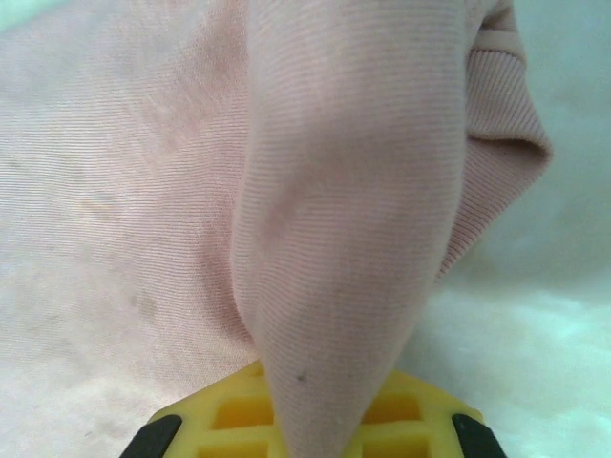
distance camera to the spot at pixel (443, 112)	2.4 inches
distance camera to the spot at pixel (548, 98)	4.5 inches
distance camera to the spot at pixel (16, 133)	5.6 inches
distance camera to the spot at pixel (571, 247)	4.5 inches
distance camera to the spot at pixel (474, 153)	3.7 inches
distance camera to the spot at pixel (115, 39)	5.3 inches
